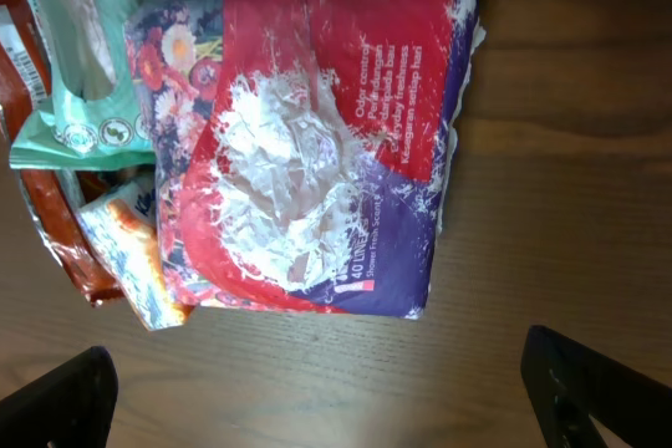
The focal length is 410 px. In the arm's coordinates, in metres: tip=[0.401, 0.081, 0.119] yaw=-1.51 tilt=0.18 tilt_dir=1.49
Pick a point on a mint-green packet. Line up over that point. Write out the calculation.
Mint-green packet: pixel (81, 135)
Where the gripper would land: (336, 251)
Gap right in the picture ≈ -0.118 m
Gap up in the picture ≈ 0.034 m
Picture right, in the arm's axes = (cos(yaw), sin(yaw)) = (cos(-1.51), sin(-1.51)) = (0.061, -0.998)
Picture up, in the arm's axes = (-sin(yaw), cos(yaw)) = (0.998, 0.061)
Move = gap right × picture right + gap up × picture up = -0.118 × (0.061, -0.998) + 0.034 × (0.998, 0.061) = (0.027, 0.120) m
Goal = tip + move = (0.401, 0.081) + (0.027, 0.120) = (0.428, 0.201) m
Length of the move = √(0.027² + 0.120²) = 0.123 m
Lined up already (within 0.02 m)? 0.123 ≥ 0.02, so no
